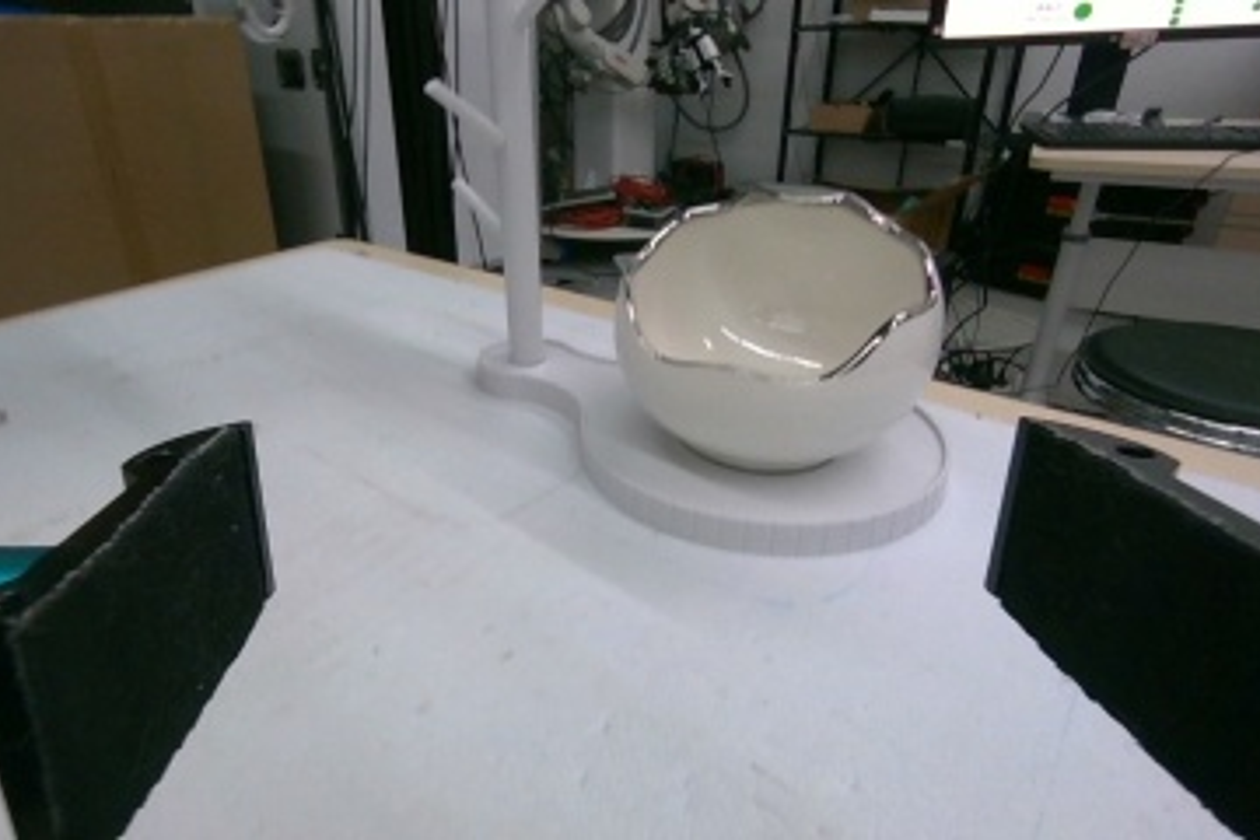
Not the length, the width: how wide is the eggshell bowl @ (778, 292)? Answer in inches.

The eggshell bowl @ (778, 292): about 4.8 inches.

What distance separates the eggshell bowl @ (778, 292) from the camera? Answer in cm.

It's about 36.0 centimetres away.

